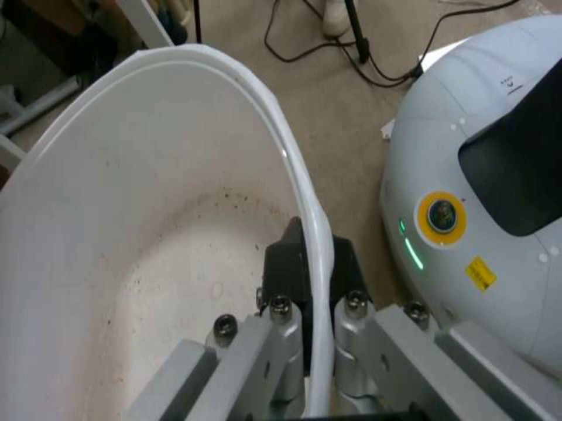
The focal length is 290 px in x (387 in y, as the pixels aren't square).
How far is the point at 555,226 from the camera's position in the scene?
19.31 inches

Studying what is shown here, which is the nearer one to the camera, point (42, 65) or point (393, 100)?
point (393, 100)

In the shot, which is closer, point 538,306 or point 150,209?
point 150,209

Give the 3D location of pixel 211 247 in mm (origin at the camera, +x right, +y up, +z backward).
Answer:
(-57, -23, -232)

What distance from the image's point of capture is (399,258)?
2.169 ft

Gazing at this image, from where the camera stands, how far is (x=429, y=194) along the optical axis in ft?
1.892

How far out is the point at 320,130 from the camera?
101.3 cm

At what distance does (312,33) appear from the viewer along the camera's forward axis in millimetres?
1181

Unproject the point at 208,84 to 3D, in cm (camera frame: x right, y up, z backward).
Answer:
(-4.9, 6.4, -19.1)

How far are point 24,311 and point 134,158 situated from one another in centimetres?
11.6

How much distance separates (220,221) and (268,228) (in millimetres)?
45

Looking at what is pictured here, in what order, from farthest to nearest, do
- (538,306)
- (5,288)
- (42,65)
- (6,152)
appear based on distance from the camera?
(42,65), (6,152), (538,306), (5,288)

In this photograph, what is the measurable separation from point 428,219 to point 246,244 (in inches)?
18.46

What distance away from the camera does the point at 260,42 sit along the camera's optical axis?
1.243 meters

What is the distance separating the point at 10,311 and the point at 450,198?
642mm

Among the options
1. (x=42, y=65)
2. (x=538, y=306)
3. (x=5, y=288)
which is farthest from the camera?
(x=42, y=65)

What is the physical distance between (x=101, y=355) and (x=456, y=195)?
60.2 centimetres

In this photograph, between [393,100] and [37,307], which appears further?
[393,100]

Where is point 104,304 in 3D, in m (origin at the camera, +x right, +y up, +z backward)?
(-0.151, -0.061, -0.240)

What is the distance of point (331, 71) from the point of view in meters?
1.089

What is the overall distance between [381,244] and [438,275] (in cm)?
27.6

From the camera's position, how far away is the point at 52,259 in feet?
0.731

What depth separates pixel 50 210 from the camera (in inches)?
8.61
